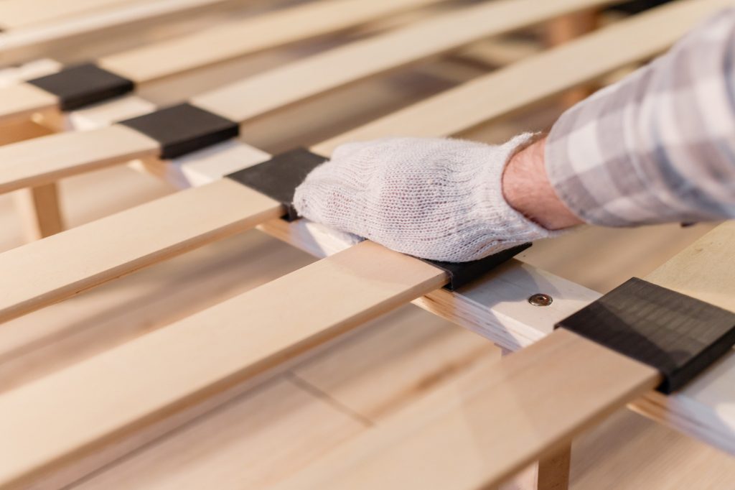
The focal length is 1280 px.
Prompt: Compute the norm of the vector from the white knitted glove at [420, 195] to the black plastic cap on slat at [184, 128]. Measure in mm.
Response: 267 millimeters

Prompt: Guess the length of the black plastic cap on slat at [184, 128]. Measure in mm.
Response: 94 millimeters

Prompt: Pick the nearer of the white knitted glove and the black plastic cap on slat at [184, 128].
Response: the white knitted glove

